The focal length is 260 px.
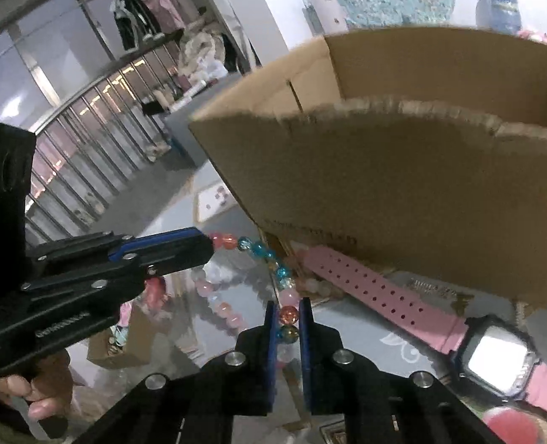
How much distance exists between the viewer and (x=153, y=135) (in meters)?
2.31

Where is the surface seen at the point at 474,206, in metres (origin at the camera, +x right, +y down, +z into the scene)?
(0.079, -0.008, 0.080)

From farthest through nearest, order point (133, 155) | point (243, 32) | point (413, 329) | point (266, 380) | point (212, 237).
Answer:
point (133, 155) → point (243, 32) → point (212, 237) → point (413, 329) → point (266, 380)

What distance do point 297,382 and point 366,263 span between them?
0.276 feet

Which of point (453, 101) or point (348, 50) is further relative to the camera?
point (348, 50)

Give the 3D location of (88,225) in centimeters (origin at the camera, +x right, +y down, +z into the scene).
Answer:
(-169.8, -0.7, 194.3)

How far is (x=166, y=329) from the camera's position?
0.677 ft

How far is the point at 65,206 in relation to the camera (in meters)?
1.73

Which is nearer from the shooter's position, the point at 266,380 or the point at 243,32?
the point at 266,380

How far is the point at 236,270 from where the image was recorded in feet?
0.66

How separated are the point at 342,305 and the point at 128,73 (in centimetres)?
276.7

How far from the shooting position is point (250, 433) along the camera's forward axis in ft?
0.40

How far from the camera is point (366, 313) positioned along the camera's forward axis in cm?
13.5

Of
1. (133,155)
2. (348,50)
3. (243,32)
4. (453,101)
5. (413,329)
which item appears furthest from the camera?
(133,155)

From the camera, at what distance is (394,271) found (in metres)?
0.14

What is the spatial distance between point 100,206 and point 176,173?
0.98 m

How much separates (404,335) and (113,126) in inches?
103.75

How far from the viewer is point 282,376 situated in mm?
132

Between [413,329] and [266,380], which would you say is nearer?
[266,380]

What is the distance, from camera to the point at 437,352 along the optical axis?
0.332ft

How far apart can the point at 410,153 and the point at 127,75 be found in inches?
108.99

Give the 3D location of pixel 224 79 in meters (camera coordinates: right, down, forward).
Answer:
(-0.303, -0.874, 1.398)

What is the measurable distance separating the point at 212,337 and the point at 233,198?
14.6 cm
